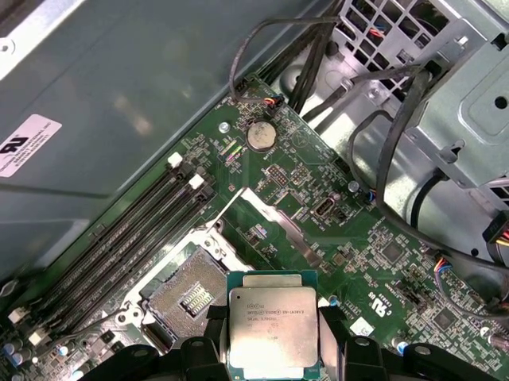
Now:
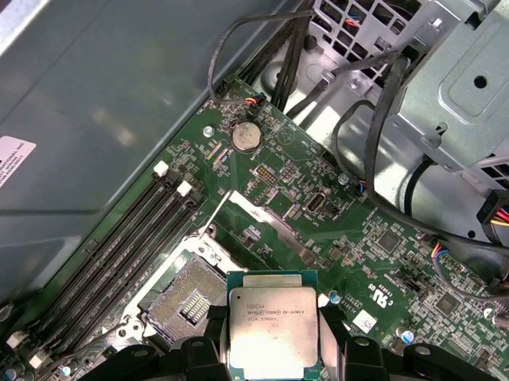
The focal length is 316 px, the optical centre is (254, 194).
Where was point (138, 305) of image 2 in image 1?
[140, 292]
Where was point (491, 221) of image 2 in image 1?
[496, 241]
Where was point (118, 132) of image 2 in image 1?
[136, 120]
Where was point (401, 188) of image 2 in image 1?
[409, 200]
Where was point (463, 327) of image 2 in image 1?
[458, 343]
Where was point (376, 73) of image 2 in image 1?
[395, 85]
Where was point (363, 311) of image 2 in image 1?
[361, 318]
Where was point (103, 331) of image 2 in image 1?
[103, 315]
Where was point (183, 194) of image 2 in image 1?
[194, 187]
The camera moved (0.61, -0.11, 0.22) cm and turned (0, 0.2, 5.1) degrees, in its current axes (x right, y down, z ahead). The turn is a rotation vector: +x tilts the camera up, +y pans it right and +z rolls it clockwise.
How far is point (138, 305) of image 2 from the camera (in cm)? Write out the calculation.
In image 1: (140, 292)
Lens distortion: small
Without the rotation = (140, 292) rotated by (0, -0.2, -5.1) degrees = (148, 302)
Parallax in x = 148 - 138 = 10 px
Pixels from centre = 148 - 254 = -106 px
Depth = (focal length * move right - pixels from centre * move ahead) / parallax = (316 * 0.61 - (-106) * 0.22) / 10 = (192.76 - (-23.32)) / 10 = 216.08 / 10 = 21.6 cm
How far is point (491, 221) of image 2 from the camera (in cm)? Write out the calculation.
In image 1: (496, 241)
Lens distortion: small
Without the rotation = (496, 241) rotated by (0, -0.2, -5.1) degrees = (497, 219)
Parallax in x = 497 - 491 = 6 px, too small to triangulate
Depth ≈ 18.7 cm
